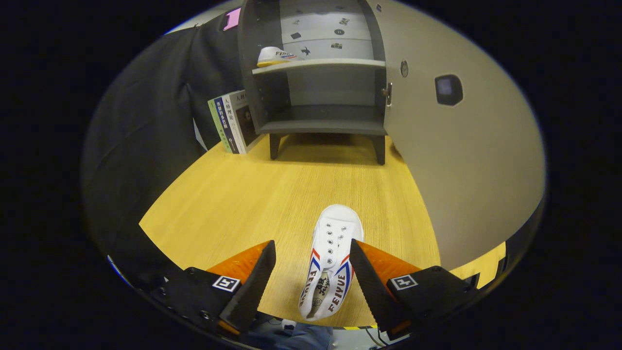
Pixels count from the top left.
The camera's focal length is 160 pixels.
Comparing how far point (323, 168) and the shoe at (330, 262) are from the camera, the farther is point (323, 168).
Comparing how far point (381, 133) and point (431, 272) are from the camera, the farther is point (381, 133).
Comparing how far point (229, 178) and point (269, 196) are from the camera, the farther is point (229, 178).
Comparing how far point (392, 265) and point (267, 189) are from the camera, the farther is point (267, 189).
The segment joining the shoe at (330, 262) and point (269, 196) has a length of 0.230 m.
